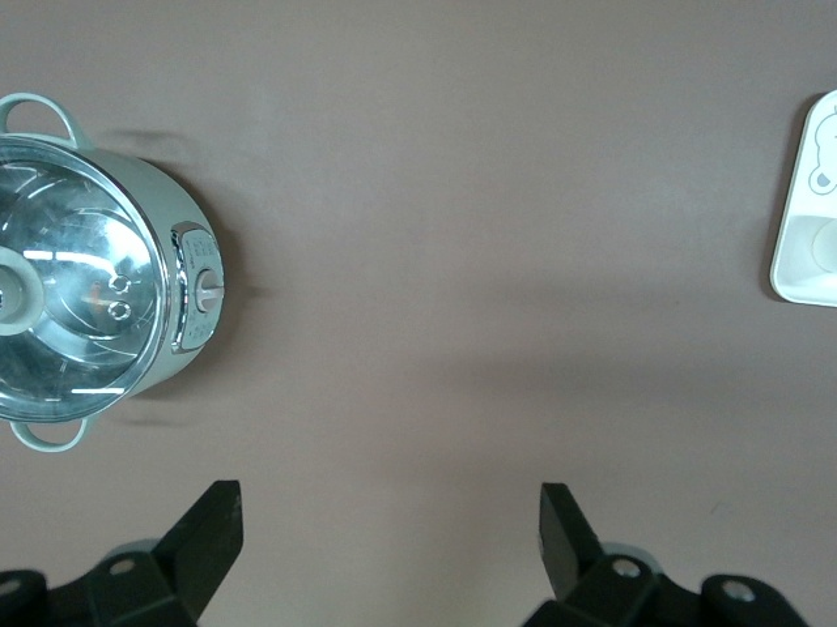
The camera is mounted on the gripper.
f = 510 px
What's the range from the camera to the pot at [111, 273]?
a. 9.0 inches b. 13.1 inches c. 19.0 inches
c. 19.0 inches
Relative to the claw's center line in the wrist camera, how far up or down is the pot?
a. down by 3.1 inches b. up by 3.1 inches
b. up by 3.1 inches
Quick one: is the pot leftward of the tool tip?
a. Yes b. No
a. Yes
